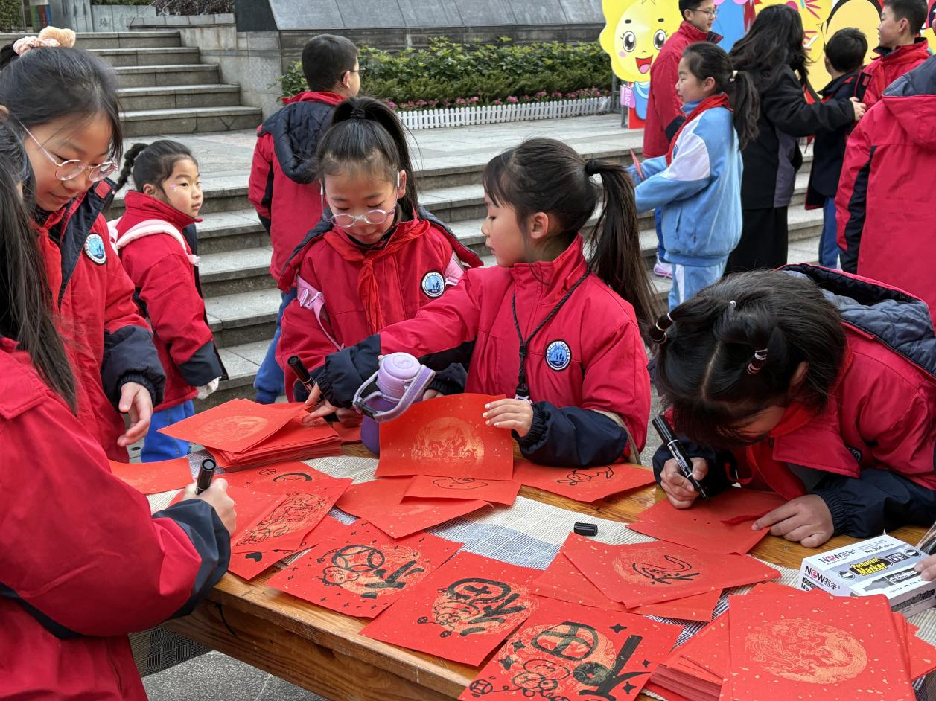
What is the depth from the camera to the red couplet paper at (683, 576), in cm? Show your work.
Edge pixels: (565, 556), (779, 573)
Physical size across the line of sight: about 37.9 cm
Apparent size = sqrt((779 - 565)^2 + (573 - 556)^2) = 215 px
Focal length: about 910 px
Distance = focal length * physical size / apparent size = 910 * 37.9 / 215 = 160.4 cm
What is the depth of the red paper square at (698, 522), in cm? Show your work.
Edge pixels: (637, 518), (767, 532)
Physical size across the line of sight: about 25.9 cm
Apparent size = sqrt((767 - 637)^2 + (532 - 518)^2) = 131 px
Distance = focal length * physical size / apparent size = 910 * 25.9 / 131 = 179.9 cm
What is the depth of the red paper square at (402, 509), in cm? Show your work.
Edge pixels: (336, 506), (486, 503)
Physical size across the line of sight: about 31.1 cm
Apparent size = sqrt((486 - 336)^2 + (506 - 503)^2) = 150 px
Distance = focal length * physical size / apparent size = 910 * 31.1 / 150 = 188.7 cm
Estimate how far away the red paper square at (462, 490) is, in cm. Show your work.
Edge pixels: (408, 487), (518, 493)
Physical size across the line of sight: about 23.5 cm
Apparent size = sqrt((518 - 408)^2 + (493 - 487)^2) = 110 px
Distance = focal length * physical size / apparent size = 910 * 23.5 / 110 = 194.4 cm
